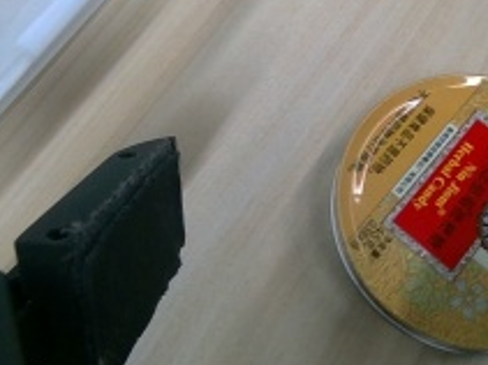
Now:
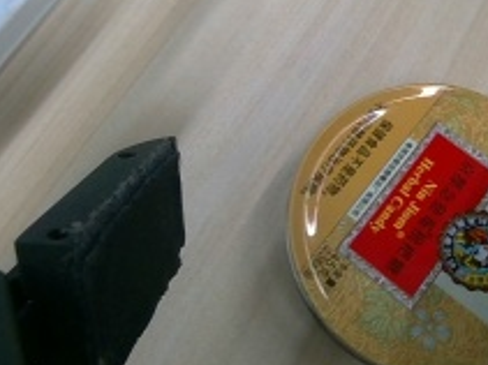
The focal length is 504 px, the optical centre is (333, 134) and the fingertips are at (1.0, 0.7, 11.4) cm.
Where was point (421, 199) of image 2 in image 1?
[461, 180]
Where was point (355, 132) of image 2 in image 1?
[398, 116]
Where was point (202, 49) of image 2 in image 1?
[249, 39]
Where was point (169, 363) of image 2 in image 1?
[214, 331]
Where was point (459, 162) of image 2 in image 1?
out of view
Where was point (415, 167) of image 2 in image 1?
[455, 150]
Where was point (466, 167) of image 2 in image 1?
out of view
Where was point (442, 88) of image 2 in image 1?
[482, 79]
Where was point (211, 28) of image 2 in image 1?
[258, 21]
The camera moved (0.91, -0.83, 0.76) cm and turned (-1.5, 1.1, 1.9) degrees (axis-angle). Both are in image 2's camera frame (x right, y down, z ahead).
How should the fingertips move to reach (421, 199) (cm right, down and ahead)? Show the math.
Match in image 1: (461, 180)
Lens distortion: small
Without the rotation = (461, 180) rotated by (1.5, -1.1, -1.9) degrees = (452, 162)
Shift in y = 162 − 199 = -37 px
Pixels from centre = 162 − 134 = 28 px
Depth = (focal length × move down − pixels from centre × move ahead) / shift = (504 × (-0.83) − 28 × 0.76) / (-37) = (-418.32 − 21.28) / (-37) = -439.6 / (-37) = 11.9 cm
Right of the camera = (x − centre x) × depth / focal length = (421 − 333) × 11.9 / 504 = 2.1 cm
Down from the camera = (y − centre y) × depth / focal length = (199 − 134) × 11.9 / 504 = 1.5 cm
Offset = (right, down, depth) − fingertips = (2.1, 1.5, 11.9) − (1.0, 0.7, 11.4) = (1.1, 0.8, 0.5) cm
Would the fingertips close on that exact spot? yes
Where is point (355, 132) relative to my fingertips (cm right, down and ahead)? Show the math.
Match in image 1: (398, 116)
Lens distortion: small
Without the rotation = (398, 116) rotated by (1.5, -1.1, -1.9) degrees = (387, 101)
Shift in x = 387 − 355 = 32 px
Pixels from centre = 387 − 333 = 54 px
Depth = (focal length × move right − pixels from centre × move ahead) / shift = (504 × 0.91 − 54 × 0.76) / 32 = (458.64 − 41.04) / 32 = 417.6 / 32 = 13.1 cm
Right of the camera = (x − centre x) × depth / focal length = (355 − 333) × 13.1 / 504 = 0.6 cm
Down from the camera = (y − centre y) × depth / focal length = (132 − 134) × 13.1 / 504 = -0.1 cm
Offset = (right, down, depth) − fingertips = (0.6, -0.1, 13.1) − (1.0, 0.7, 11.4) = (-0.4, -0.8, 1.7) cm
Would the fingertips close on that exact spot? no
